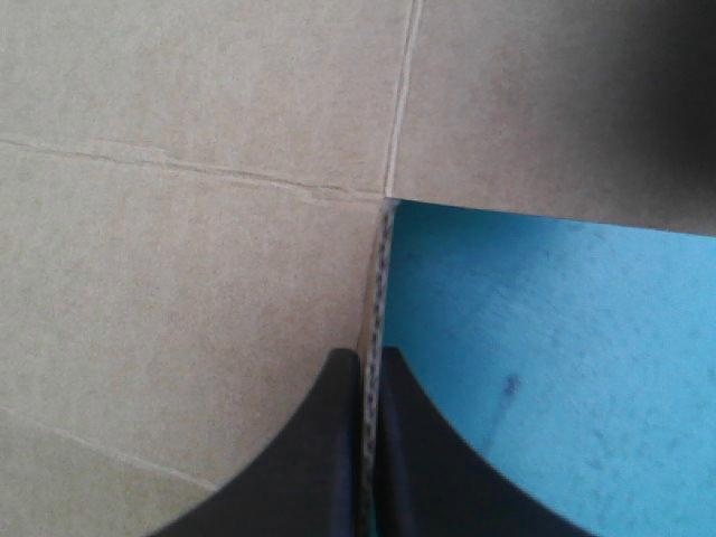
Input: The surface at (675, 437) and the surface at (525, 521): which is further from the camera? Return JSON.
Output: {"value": "surface at (675, 437)"}
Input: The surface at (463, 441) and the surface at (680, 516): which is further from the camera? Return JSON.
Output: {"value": "surface at (680, 516)"}
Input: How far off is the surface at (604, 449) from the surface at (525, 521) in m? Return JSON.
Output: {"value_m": 0.200}
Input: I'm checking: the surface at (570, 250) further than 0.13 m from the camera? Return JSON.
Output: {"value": true}
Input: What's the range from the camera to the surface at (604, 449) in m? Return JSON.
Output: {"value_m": 0.234}
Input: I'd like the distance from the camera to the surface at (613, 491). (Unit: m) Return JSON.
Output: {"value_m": 0.232}
